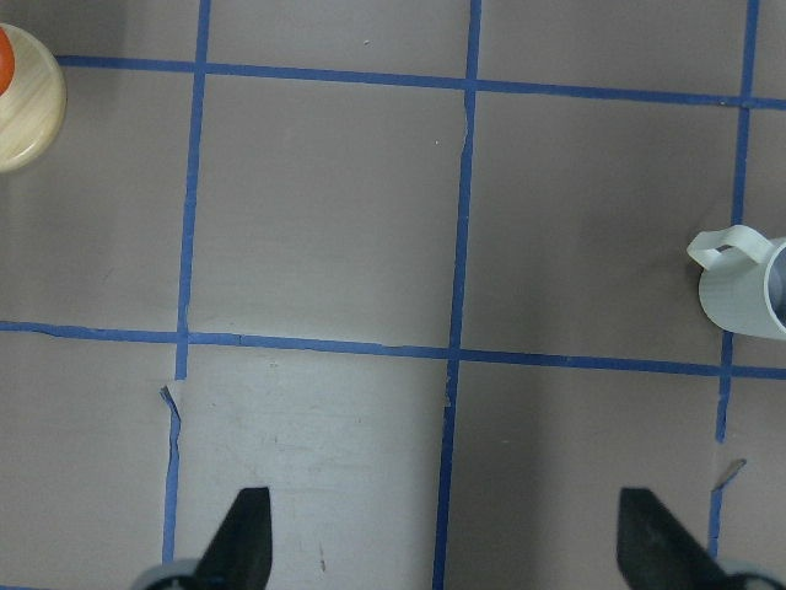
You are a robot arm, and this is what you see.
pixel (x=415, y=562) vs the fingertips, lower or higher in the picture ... lower
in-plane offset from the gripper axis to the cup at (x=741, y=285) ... right: 249 millimeters; up: 37 millimeters
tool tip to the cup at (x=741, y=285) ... 372 millimeters
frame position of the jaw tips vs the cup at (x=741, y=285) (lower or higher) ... lower
